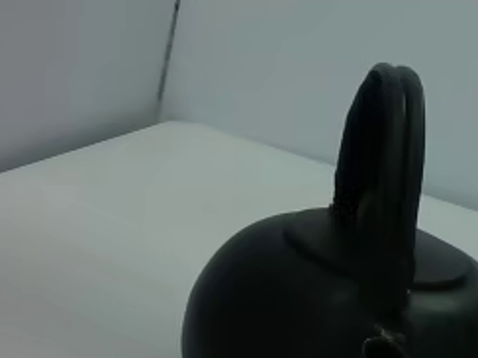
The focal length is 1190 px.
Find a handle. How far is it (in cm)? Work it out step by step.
Position in the image: (381, 216)
Edge pixels: (368, 290), (388, 64)
Size in the image = √((388 - 368)² + (290 - 64)²) = 227 px
True size ≈ 8.2 cm
Depth = focal length · true size / size in the image = 1190 · 8.2 / 227 = 43.0 cm
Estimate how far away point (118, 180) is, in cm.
76.4
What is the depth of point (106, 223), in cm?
68.4
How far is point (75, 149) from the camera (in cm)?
82.3
